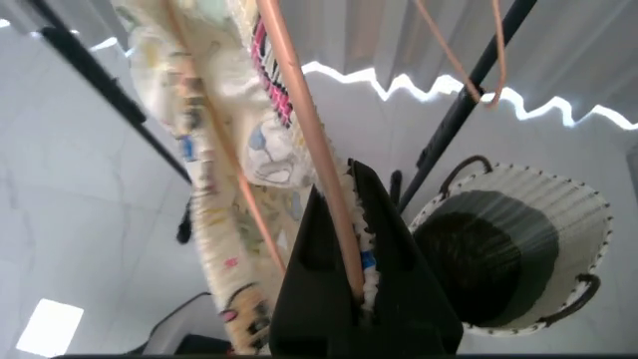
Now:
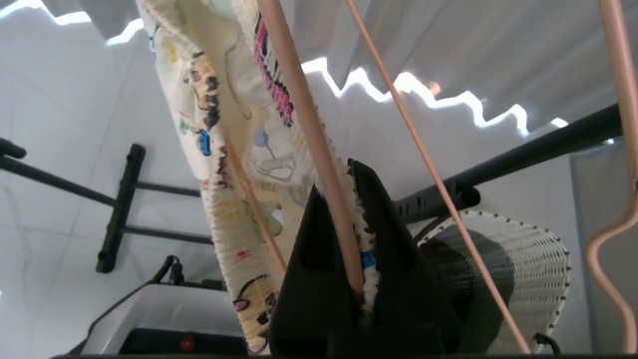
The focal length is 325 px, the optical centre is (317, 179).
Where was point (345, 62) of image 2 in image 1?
[388, 68]
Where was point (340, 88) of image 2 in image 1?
[386, 93]
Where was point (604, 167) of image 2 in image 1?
out of view
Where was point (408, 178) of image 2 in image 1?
[451, 170]
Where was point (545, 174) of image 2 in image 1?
[599, 167]
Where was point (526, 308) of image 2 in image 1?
[570, 262]
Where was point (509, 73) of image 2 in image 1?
[545, 67]
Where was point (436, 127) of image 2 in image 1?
[477, 124]
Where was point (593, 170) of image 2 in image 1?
out of view
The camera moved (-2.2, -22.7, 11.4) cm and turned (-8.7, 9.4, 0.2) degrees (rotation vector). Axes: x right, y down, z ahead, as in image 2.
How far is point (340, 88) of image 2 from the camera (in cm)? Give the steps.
Match in image 1: (386, 93)
Lens distortion: small
Without the rotation = (386, 93) rotated by (8.7, -9.4, -0.2) degrees = (333, 40)
Parallax in y = 40 - 88 = -48 px
Pixels from centre = 40 - 179 = -139 px
Depth = (focal length × move down - pixels from centre × move ahead) / parallax = (325 × (-22.7) - (-139) × 11.4) / (-48) = (-7377.5 - (-1584.6)) / (-48) = -5792.9 / (-48) = 120.7 cm
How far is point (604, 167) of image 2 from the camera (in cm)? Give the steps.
Match in image 1: out of view, so can't triangulate
Depth by eye ≈ 120.6 cm
